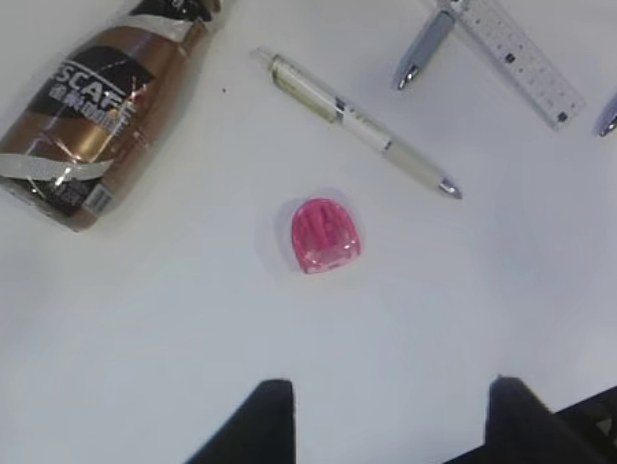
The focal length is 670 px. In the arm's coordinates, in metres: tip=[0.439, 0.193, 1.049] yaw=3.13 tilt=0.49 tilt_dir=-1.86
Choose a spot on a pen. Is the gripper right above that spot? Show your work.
Pen: at (358, 125)
Spot straight below the gripper: (314, 353)
Gap right in the picture ~ 0.022 m
Gap up in the picture ~ 0.134 m
Picture right, in the arm's axes = (cos(yaw), sin(yaw)) = (cos(3.13), sin(3.13)) = (-1.000, 0.012)
Picture up, in the arm's axes = (-sin(yaw), cos(yaw)) = (-0.012, -1.000)
Move = gap right * picture right + gap up * picture up = 0.022 * (-1.000, 0.012) + 0.134 * (-0.012, -1.000) = (-0.024, -0.134) m
New position = tip + move = (0.439, 0.193) + (-0.024, -0.134) = (0.415, 0.059) m
Length of the move = sqrt((-0.024)**2 + (-0.134)**2) = 0.136 m
Lined up (within 0.02 m)? 0.136 >= 0.02, so no
